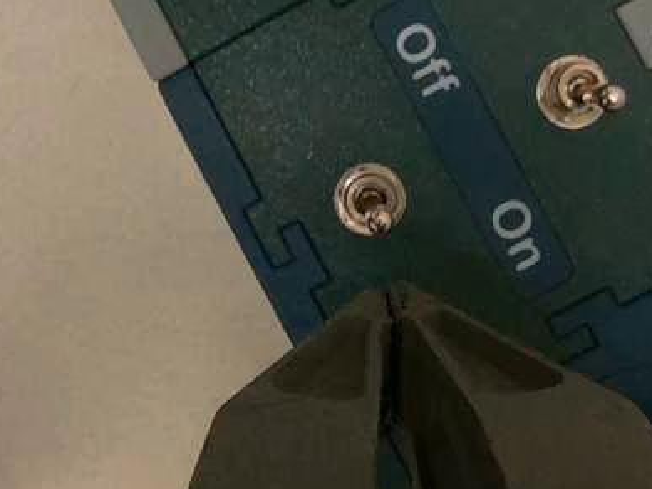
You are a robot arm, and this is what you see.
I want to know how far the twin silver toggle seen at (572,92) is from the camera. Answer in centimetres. 16.0 centimetres
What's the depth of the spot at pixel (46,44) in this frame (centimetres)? 17.3 centimetres
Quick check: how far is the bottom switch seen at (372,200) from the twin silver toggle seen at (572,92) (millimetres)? 52 millimetres
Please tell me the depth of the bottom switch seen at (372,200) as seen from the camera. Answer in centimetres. 16.7 centimetres
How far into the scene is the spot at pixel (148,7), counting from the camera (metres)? 0.169 metres
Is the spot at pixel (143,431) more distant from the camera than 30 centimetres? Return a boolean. False
